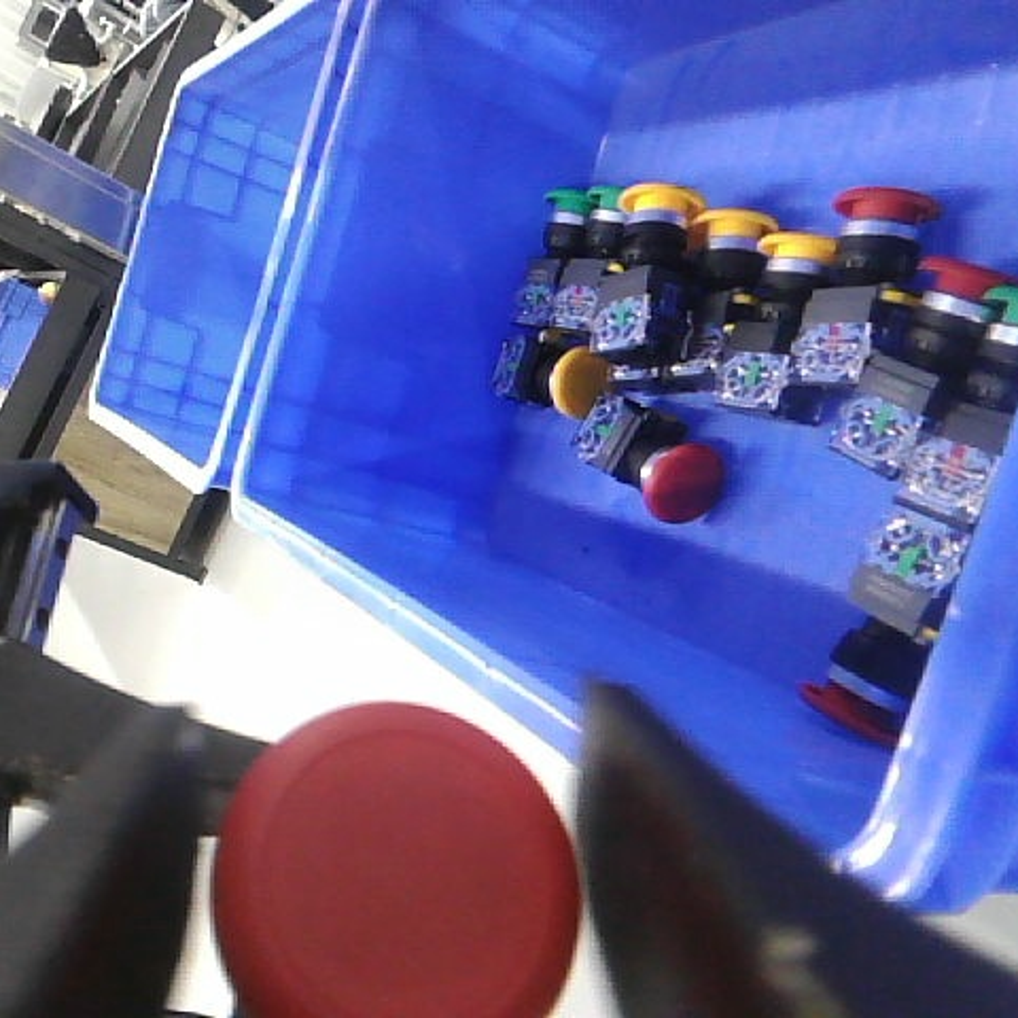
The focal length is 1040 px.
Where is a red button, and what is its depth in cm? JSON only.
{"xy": [397, 859], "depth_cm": 10.6}
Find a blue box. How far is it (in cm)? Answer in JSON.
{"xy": [393, 319], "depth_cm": 58.0}
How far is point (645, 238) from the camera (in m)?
0.477
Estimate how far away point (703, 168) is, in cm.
53.5
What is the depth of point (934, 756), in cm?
19.7
